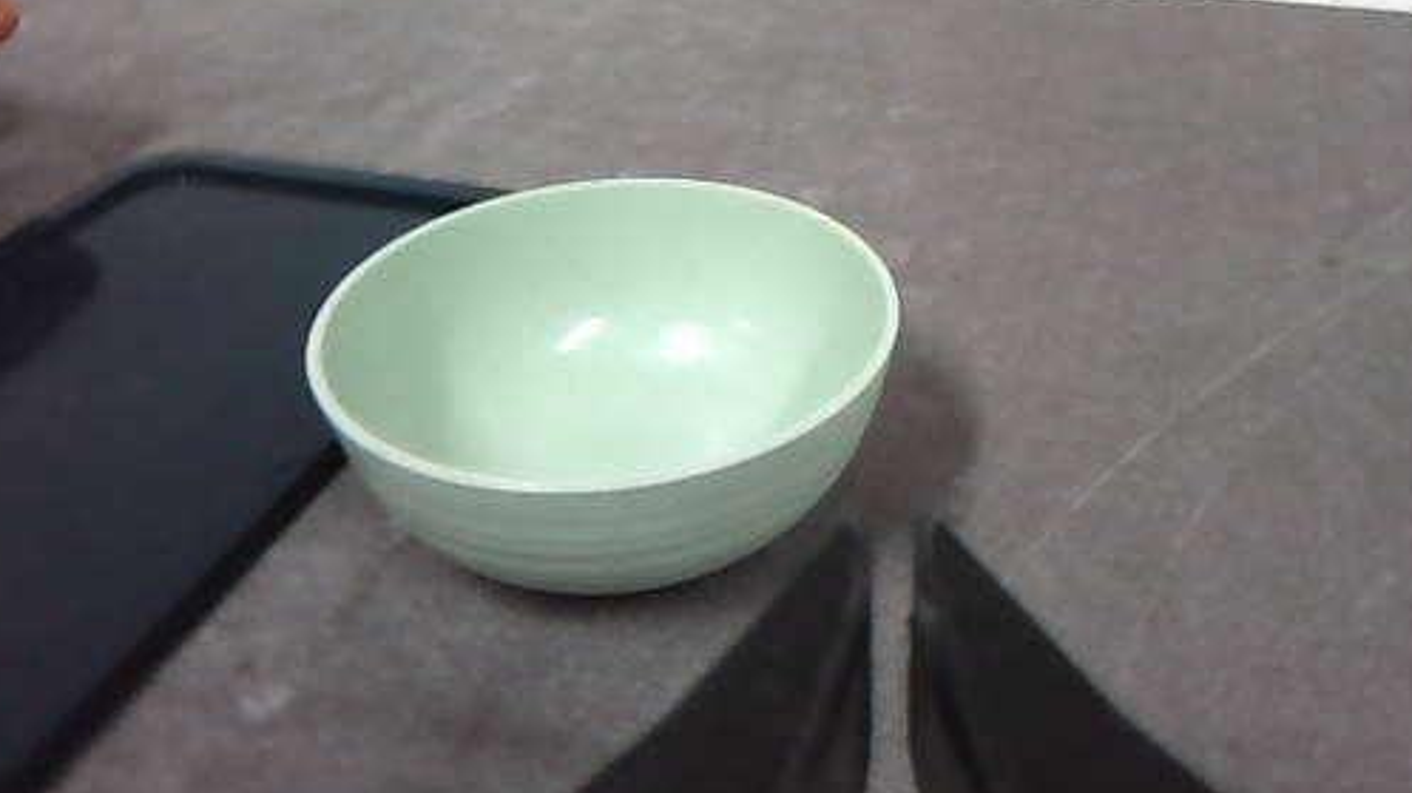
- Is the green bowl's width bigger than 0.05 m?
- Yes.
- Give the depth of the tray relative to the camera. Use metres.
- Approx. 0.345 m.
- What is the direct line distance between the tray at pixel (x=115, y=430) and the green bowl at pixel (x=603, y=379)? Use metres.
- Approx. 0.127 m.
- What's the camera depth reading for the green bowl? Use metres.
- Approx. 0.373 m.
